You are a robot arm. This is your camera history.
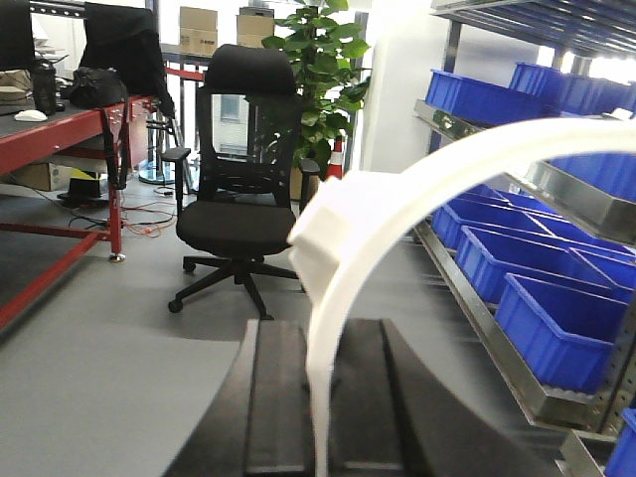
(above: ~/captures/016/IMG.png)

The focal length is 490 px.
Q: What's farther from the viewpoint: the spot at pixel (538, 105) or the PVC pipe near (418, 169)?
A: the spot at pixel (538, 105)
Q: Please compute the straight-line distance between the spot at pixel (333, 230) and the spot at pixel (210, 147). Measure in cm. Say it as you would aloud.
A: two hundred nineteen centimetres
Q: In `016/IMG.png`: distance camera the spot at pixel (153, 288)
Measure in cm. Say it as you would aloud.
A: two hundred twenty-one centimetres
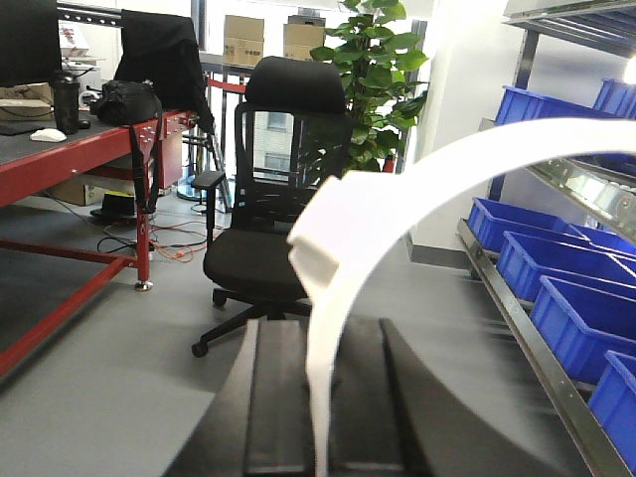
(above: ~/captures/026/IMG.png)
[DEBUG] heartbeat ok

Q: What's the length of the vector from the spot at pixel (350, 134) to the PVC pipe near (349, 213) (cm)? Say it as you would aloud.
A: one hundred ninety centimetres
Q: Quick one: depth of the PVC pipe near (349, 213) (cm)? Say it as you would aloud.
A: nine centimetres
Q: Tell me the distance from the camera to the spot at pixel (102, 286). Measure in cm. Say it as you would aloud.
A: two hundred twenty-two centimetres
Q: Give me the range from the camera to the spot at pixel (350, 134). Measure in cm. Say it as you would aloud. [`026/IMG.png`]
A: one hundred ninety-six centimetres
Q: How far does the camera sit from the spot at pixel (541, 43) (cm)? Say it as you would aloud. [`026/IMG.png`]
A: two hundred twenty-six centimetres
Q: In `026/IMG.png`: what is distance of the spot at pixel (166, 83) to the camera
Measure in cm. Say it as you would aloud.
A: two hundred twenty-seven centimetres
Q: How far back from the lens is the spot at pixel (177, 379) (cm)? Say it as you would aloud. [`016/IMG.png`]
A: one hundred sixty-eight centimetres
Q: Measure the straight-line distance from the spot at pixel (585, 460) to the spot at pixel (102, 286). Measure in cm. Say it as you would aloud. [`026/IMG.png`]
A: one hundred ninety-two centimetres
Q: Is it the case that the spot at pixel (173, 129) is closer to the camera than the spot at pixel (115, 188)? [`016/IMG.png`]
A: no
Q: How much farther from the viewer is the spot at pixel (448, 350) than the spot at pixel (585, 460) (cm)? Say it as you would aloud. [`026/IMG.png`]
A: eighty-three centimetres
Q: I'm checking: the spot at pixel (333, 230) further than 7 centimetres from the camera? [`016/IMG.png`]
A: yes
